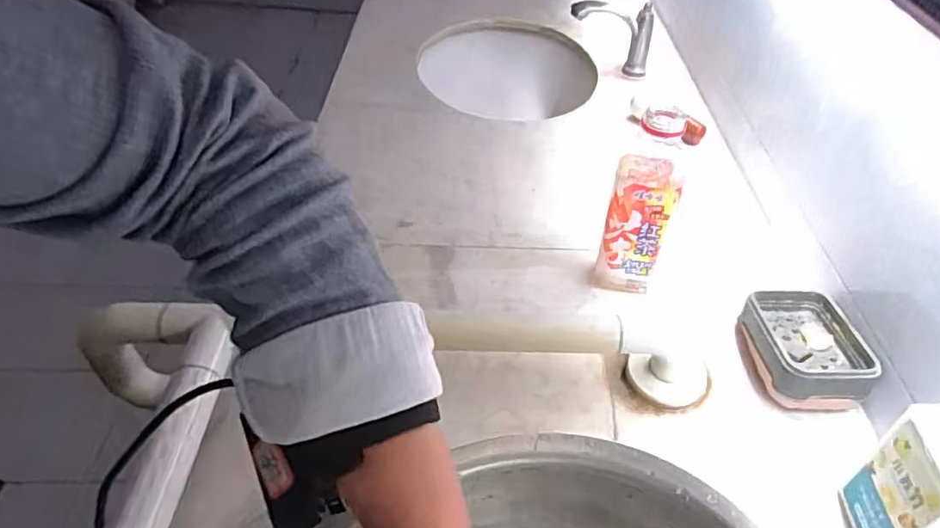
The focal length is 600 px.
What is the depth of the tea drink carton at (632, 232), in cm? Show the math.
Edges: (654, 157), (621, 291)
True size ≈ 14.2 cm
Apparent size = √((654 − 621)² + (291 − 157)²) = 138 px
Distance from the camera = focal length × true size / apparent size = 600 × 14.2 / 138 = 61.7 cm
